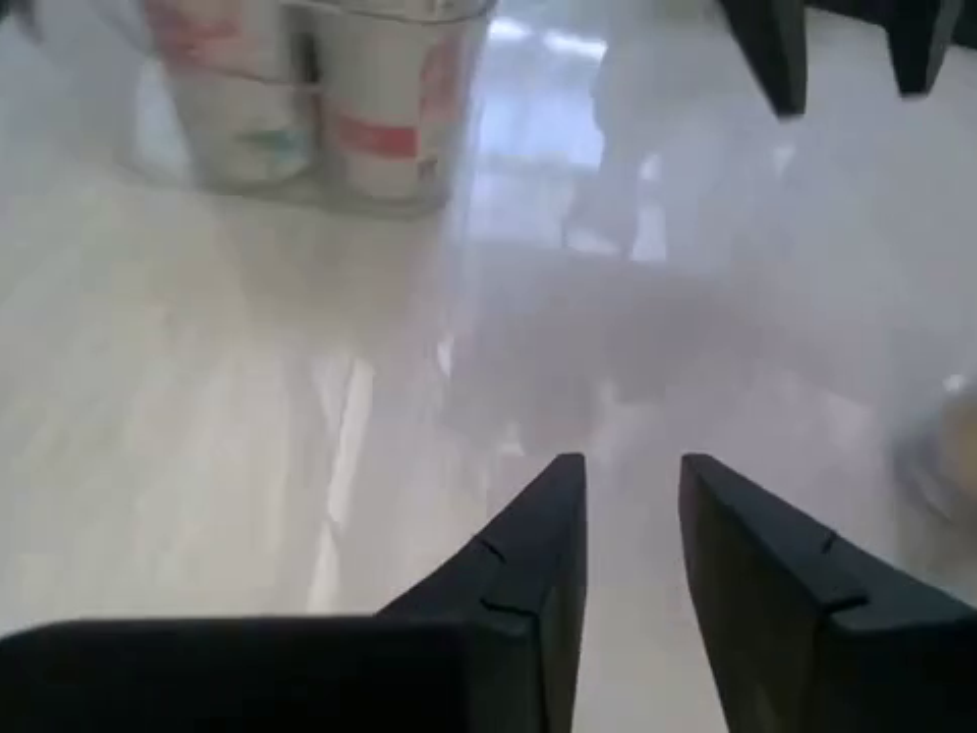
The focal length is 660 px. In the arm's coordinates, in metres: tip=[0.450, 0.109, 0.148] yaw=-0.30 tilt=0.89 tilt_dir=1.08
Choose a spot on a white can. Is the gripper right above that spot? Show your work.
White can: pixel (222, 39)
Spot straight below the gripper: (511, 616)
Gap right in the picture: about -0.127 m
Gap up in the picture: about 0.181 m
Picture right, in the arm's axes = (cos(yaw), sin(yaw)) = (cos(-0.30), sin(-0.30)) = (0.955, -0.296)
Picture up, in the arm's axes = (-sin(yaw), cos(yaw)) = (0.296, 0.955)
Move = gap right * picture right + gap up * picture up = -0.127 * (0.955, -0.296) + 0.181 * (0.296, 0.955) = (-0.068, 0.210) m
Goal = tip + move = (0.450, 0.109) + (-0.068, 0.210) = (0.382, 0.319) m
Distance to move = sqrt((-0.068)^2 + 0.210^2) = 0.221 m
Lined up (within 0.02 m)? 0.221 >= 0.02, so no
